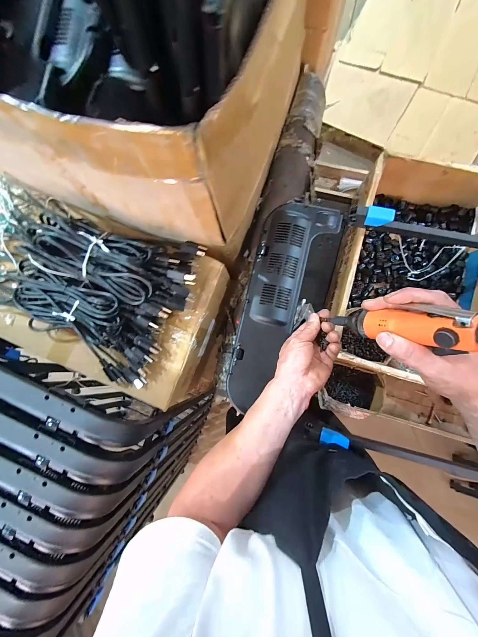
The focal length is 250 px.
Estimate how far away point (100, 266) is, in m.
0.45
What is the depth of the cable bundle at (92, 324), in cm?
51.0
